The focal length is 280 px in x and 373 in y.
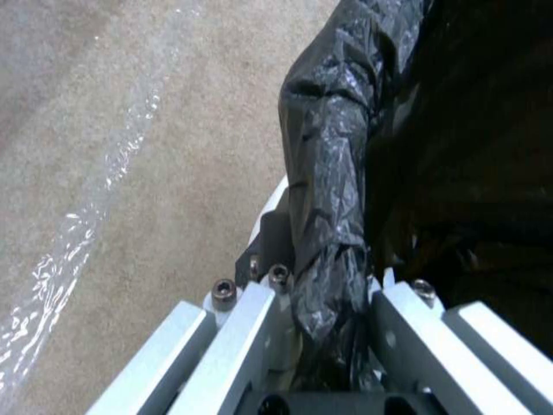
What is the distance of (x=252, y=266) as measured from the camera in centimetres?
11.7

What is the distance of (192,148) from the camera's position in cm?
46.0

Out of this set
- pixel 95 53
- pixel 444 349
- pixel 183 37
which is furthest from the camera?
pixel 183 37

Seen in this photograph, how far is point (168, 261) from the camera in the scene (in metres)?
0.391

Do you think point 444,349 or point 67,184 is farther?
point 67,184

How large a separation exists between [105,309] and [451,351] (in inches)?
15.28

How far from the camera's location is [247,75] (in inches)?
21.58

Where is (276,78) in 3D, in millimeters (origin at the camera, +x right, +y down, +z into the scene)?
(0, -194, 569)

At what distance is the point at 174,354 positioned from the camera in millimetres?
71

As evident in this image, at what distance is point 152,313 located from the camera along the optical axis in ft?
1.193

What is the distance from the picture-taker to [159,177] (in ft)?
1.401

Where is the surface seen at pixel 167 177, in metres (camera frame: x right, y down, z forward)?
(-0.166, -0.033, 0.431)

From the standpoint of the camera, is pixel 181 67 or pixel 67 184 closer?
pixel 67 184

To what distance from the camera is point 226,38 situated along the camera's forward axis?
56.5 centimetres

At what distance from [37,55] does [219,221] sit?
344mm

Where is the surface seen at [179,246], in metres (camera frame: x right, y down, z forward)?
(-0.139, 0.043, 0.402)

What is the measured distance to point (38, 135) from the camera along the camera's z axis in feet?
1.297

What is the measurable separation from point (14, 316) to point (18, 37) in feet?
1.076

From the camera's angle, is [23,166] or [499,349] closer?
[499,349]

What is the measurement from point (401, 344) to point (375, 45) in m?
0.087

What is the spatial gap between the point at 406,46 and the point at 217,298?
0.110m

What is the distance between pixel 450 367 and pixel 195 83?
517 mm

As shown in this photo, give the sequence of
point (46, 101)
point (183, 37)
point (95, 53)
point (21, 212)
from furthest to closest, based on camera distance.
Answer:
point (183, 37)
point (95, 53)
point (46, 101)
point (21, 212)
